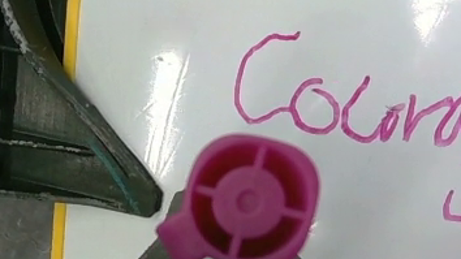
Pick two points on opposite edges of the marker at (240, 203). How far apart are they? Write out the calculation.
Actual size ~ 1.6 cm
Edges: (182, 201), (316, 206)
Apparent size = sqrt((316 - 182)**2 + (206 - 201)**2) = 134 px
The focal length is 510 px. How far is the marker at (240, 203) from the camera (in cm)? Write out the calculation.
Distance = focal length * actual size / apparent size = 510 * 1.6 / 134 = 6.1 cm
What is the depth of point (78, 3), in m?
0.216
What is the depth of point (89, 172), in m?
0.220
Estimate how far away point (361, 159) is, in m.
0.196
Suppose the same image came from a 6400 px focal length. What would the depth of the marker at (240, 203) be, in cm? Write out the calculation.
Distance = focal length * actual size / apparent size = 6400 * 1.6 / 134 = 76.4 cm
